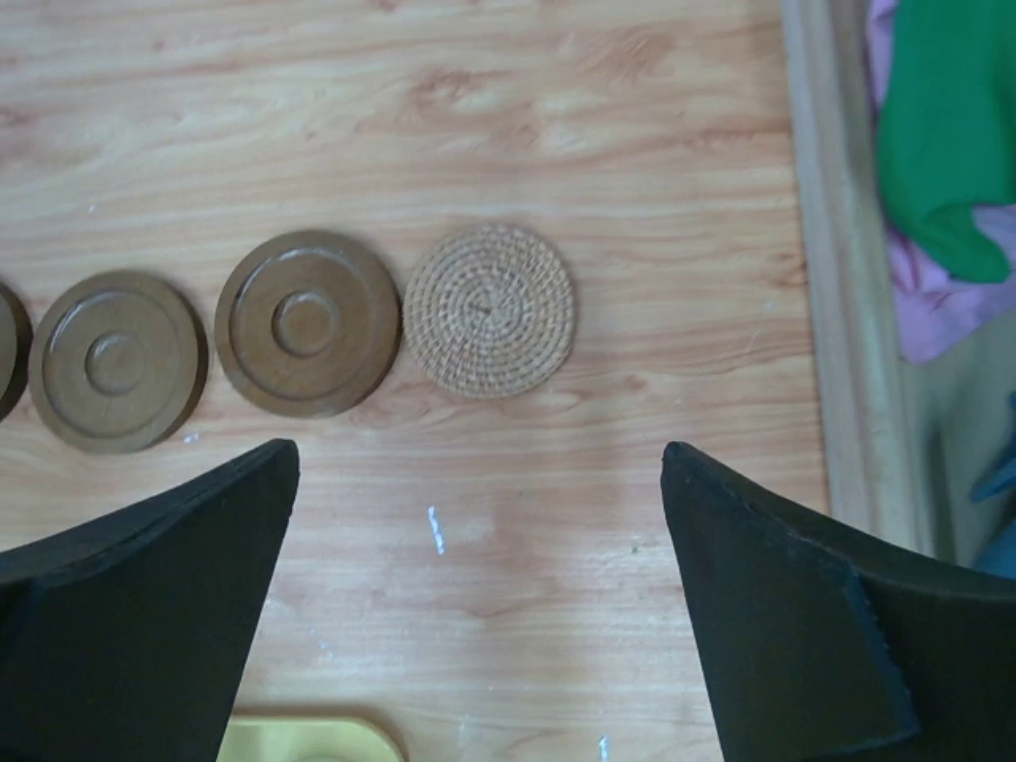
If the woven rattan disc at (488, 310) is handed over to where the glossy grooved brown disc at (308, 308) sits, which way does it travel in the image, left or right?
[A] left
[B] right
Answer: [A] left
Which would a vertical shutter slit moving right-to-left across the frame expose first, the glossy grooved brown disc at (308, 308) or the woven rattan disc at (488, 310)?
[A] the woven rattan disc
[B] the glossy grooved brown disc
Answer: [A] the woven rattan disc
